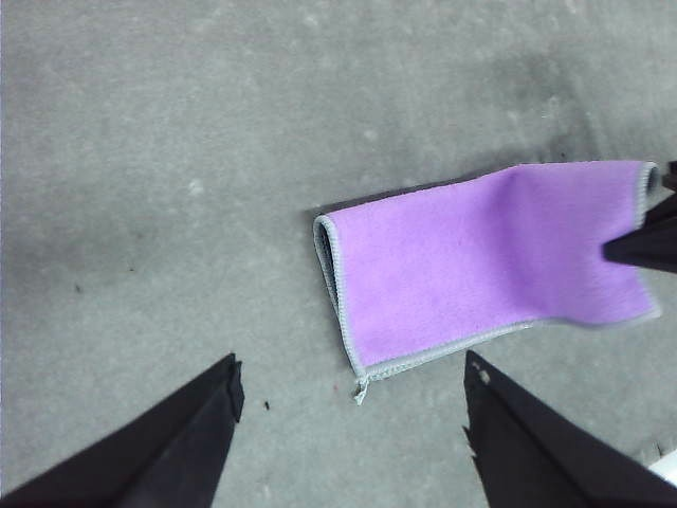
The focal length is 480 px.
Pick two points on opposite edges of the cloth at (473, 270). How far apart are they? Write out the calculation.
Actual span ≈ 17.9 cm
Opposite edges: (335, 309), (641, 223)
Span in the image = √((641 - 335)² + (309 - 223)²) = 318 px
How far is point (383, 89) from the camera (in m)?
0.355
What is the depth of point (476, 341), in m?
0.336
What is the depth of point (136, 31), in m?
0.301
